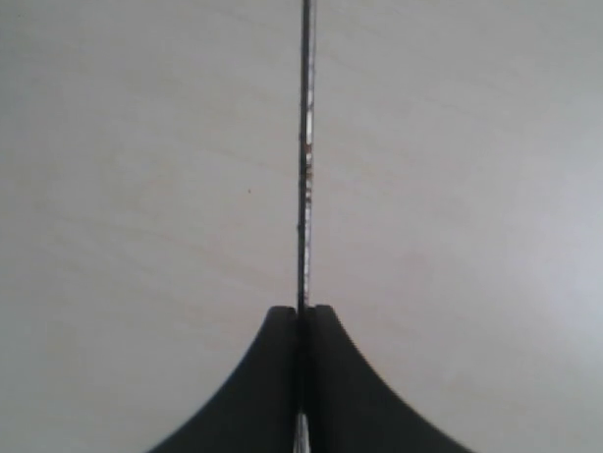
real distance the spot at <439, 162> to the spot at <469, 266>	63 mm.
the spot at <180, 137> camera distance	220 mm.
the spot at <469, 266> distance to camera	264 mm.
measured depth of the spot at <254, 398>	79 mm.
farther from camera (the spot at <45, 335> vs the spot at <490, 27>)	The spot at <45, 335>.
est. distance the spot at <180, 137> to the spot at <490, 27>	149 mm.
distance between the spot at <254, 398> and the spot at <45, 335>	213 mm.
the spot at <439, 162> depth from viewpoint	239 mm.
